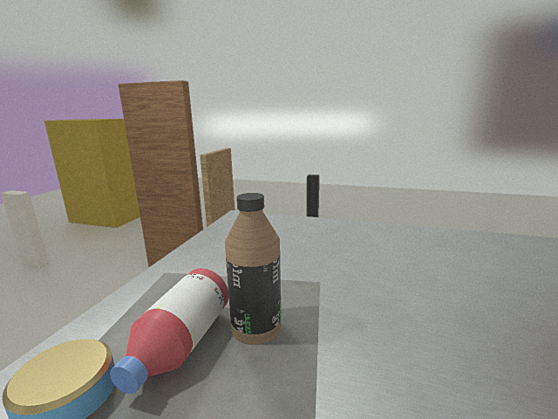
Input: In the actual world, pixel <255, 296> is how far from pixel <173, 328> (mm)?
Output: 90
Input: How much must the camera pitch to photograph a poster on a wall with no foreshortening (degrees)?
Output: 18
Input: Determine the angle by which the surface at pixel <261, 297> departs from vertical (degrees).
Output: 0
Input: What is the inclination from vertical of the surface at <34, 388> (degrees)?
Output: 90
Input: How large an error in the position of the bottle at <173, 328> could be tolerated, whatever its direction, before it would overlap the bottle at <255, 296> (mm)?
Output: 10
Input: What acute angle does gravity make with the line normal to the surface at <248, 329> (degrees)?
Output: 90
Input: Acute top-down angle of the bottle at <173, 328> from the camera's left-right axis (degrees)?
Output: 74
